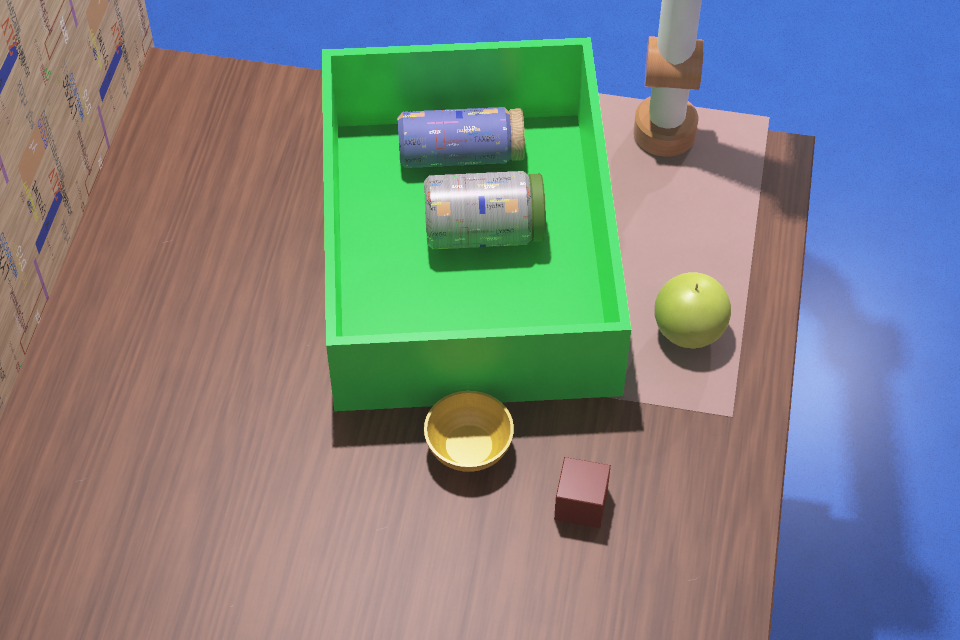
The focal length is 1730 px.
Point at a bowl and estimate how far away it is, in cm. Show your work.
Position in the image: (468, 430)
Edges: (424, 431), (512, 431)
Apparent size = 512 − 424 = 88 px
True size ≈ 8.9 cm
Distance = focal length × true size / apparent size = 1730 × 8.9 / 88 = 175.0 cm
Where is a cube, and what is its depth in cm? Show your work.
Position in the image: (582, 492)
Edges: (576, 523), (587, 461)
Apparent size = √((587 − 576)² + (523 − 461)²) = 63 px
True size ≈ 6.3 cm
Distance = focal length × true size / apparent size = 1730 × 6.3 / 63 = 173.0 cm
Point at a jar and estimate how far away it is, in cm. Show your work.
Position in the image: (484, 209)
Edges: (425, 212), (545, 206)
Apparent size = √((545 − 425)² + (212 − 206)²) = 120 px
True size ≈ 12.9 cm
Distance = focal length × true size / apparent size = 1730 × 12.9 / 120 = 186.0 cm
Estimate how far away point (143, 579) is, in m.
1.68
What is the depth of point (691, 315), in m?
1.78
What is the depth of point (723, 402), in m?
1.79
